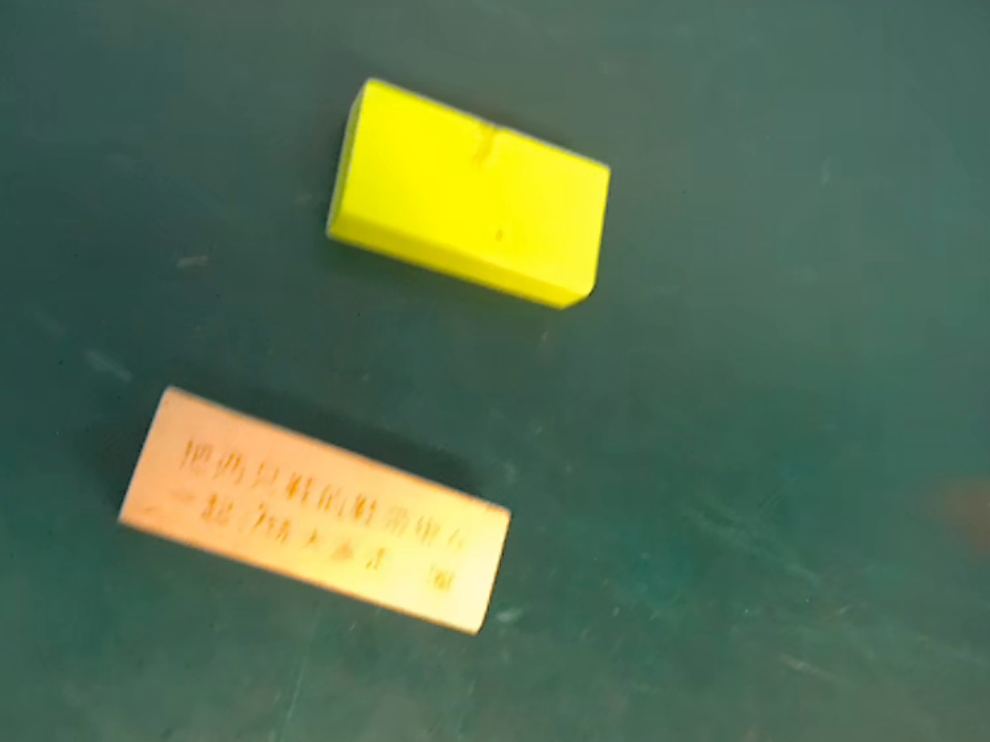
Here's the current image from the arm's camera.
one word, left or right: which side of the lime green block at [459, 197] is the engraved tan block at [238, 488] on in the picture?
Answer:
left
Which direction on screen, down or up, brings the engraved tan block at [238, 488] to the lime green block at [459, 197]?
Answer:
up
